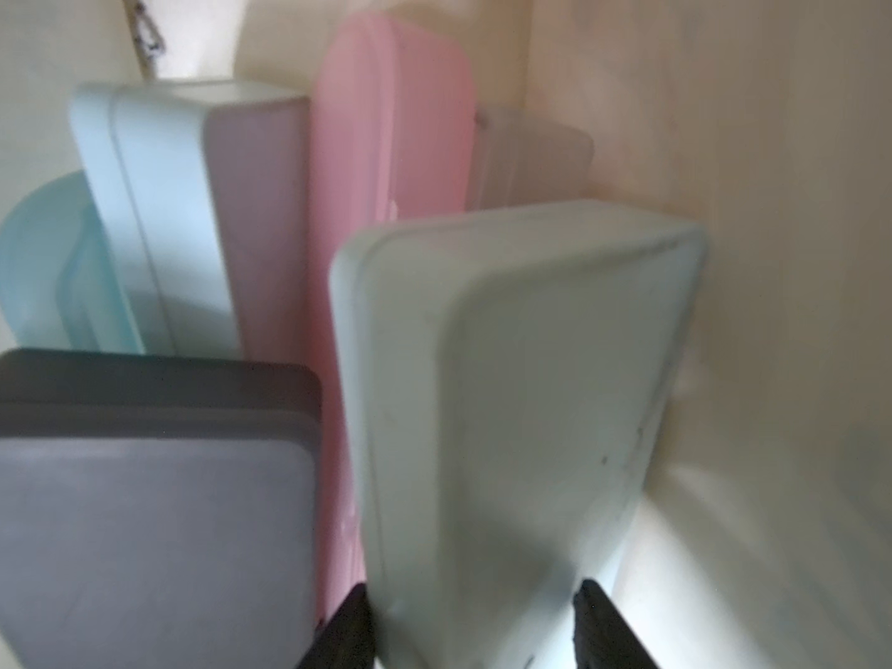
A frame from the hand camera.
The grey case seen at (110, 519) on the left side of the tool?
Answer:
yep
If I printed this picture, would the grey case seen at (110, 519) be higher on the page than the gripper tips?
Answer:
yep
